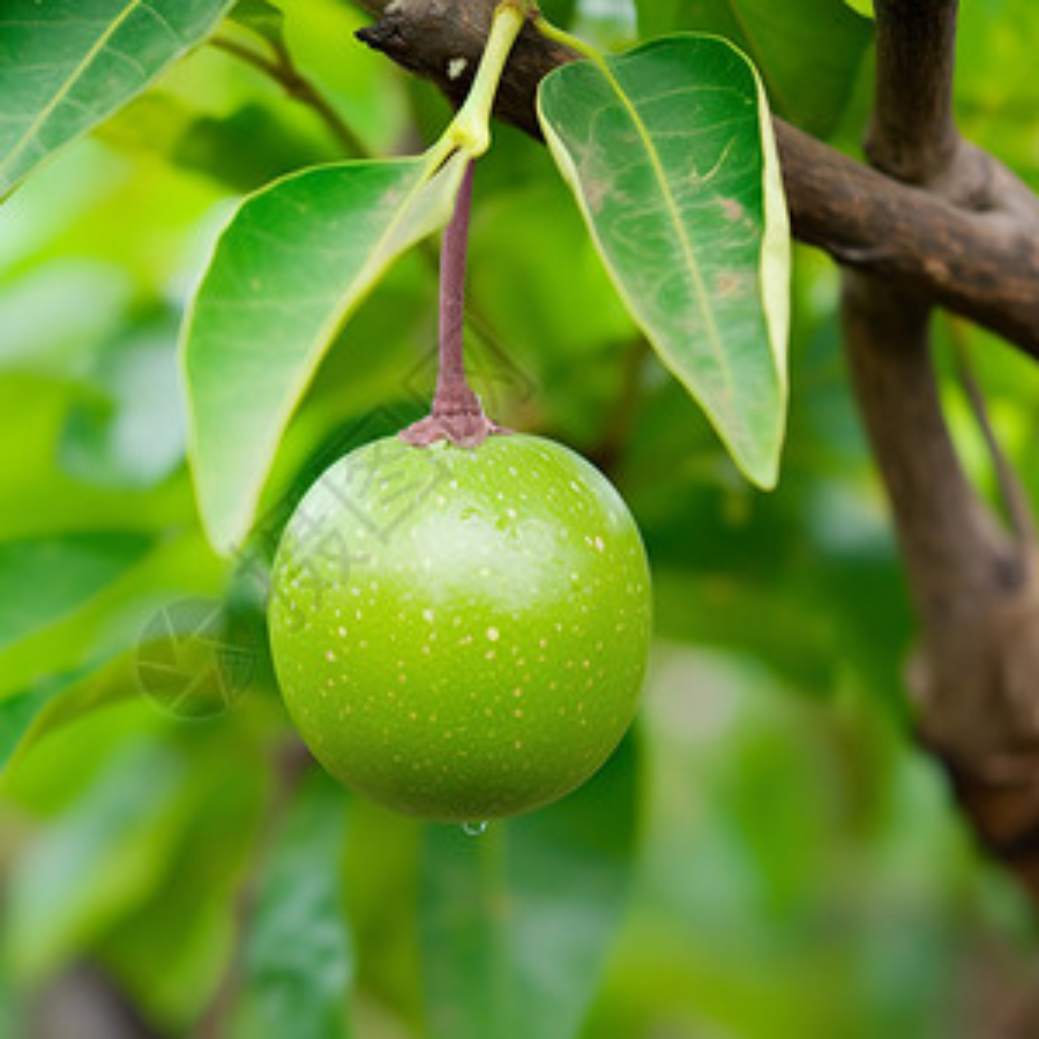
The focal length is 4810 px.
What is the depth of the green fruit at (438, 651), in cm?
73.4
